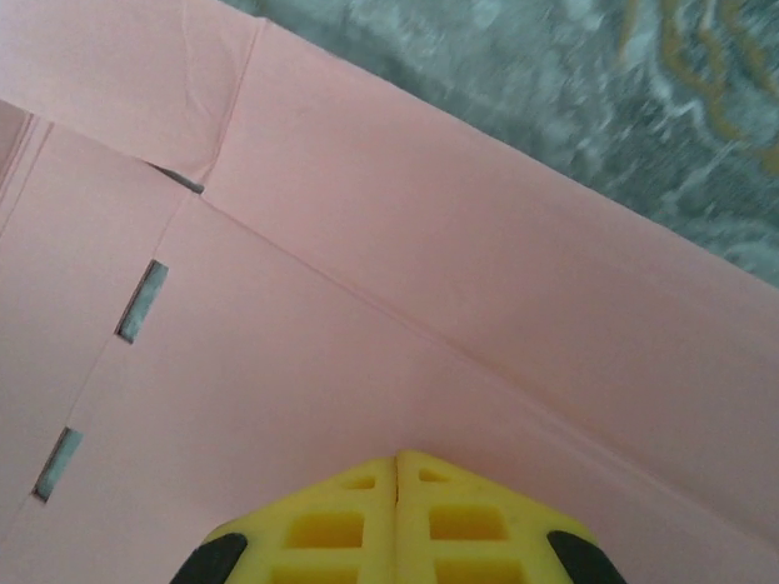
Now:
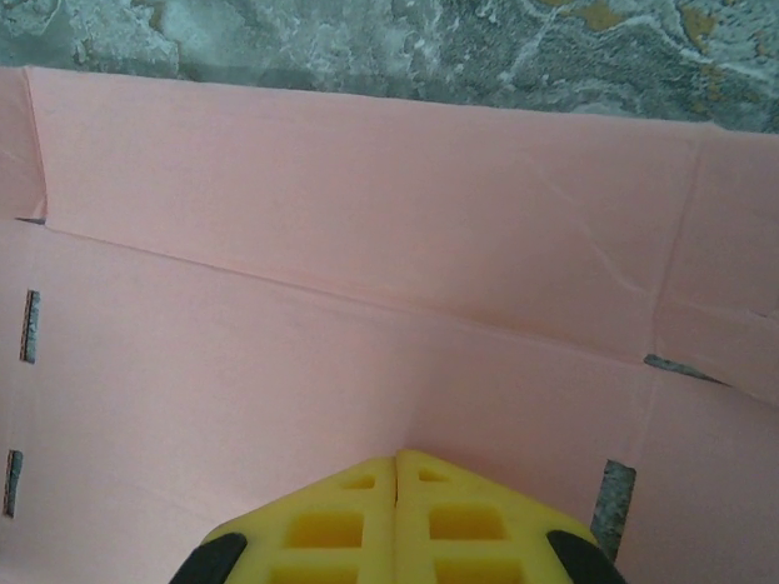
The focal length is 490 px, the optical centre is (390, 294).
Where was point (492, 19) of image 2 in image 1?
[664, 137]
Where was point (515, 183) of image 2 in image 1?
[669, 307]
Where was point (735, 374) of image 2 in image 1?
out of view
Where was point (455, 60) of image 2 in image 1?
[620, 169]
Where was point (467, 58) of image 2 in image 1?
[632, 169]
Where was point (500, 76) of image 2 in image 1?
[665, 195]
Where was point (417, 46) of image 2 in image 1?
[580, 145]
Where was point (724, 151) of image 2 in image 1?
out of view
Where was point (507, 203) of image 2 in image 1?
[657, 324]
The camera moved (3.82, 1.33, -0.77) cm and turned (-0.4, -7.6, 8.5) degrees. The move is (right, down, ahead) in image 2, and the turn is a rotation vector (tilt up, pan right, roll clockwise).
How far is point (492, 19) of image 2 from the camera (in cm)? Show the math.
Same point in image 1: (664, 137)
Lens distortion: small
Corrected for the turn = (664, 137) rotated by (0.4, 7.6, -8.5) degrees = (727, 72)
Parallax in x = 727 - 492 = 235 px
Pixels from centre = 727 - 390 = 337 px
Depth = (focal length × move right - pixels from centre × move ahead) / parallax = (490 × 3.82 - 337 × (-0.77)) / 235 = (1871.8 - (-259.49)) / 235 = 2131.29 / 235 = 9.1 cm
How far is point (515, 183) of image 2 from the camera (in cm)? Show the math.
Same point in image 1: (669, 307)
Lens distortion: small
Corrected for the turn = (669, 307) rotated by (0.4, 7.6, -8.5) degrees = (761, 254)
Parallax in x = 761 - 515 = 246 px
Pixels from centre = 761 - 390 = 371 px
Depth = (focal length × move right - pixels from centre × move ahead) / parallax = (490 × 3.82 - 371 × (-0.77)) / 246 = (1871.8 - (-285.67)) / 246 = 2157.47 / 246 = 8.8 cm
